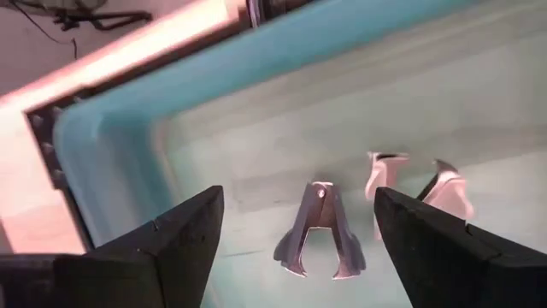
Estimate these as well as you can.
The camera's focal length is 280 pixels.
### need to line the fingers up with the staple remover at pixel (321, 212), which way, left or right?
With respect to the fingers, the staple remover at pixel (321, 212) is located on the right.

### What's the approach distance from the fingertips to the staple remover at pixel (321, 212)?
Looking down the gripper's axis, the fingertips are behind the staple remover at pixel (321, 212) by 46 mm.

